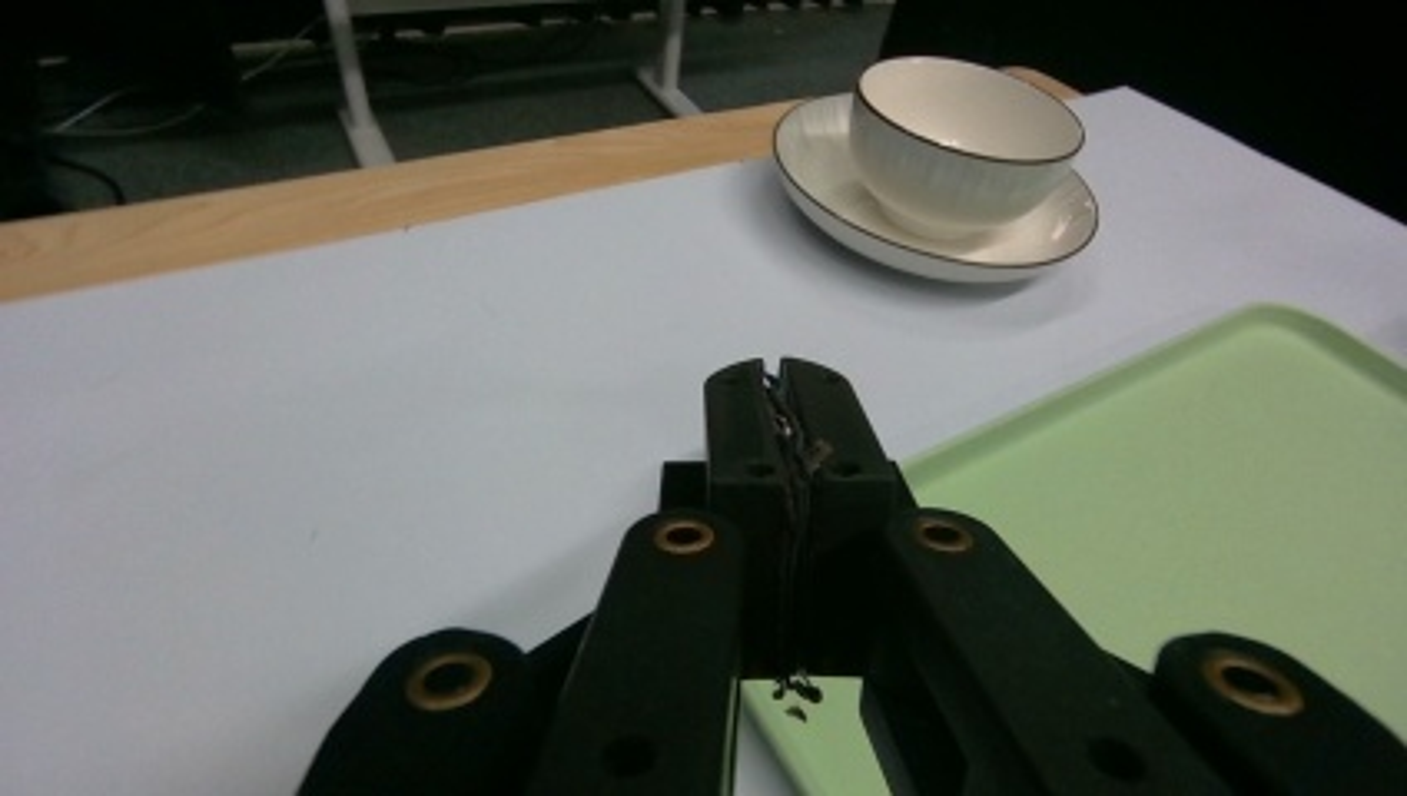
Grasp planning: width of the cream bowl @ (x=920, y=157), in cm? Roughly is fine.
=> About 11 centimetres across.
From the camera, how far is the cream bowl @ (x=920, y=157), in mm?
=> Roughly 333 millimetres.
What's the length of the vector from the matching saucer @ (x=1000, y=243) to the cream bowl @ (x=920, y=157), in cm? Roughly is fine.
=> I'd say 8 centimetres.
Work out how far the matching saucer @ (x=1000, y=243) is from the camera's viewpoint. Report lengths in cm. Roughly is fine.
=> 39 centimetres from the camera.
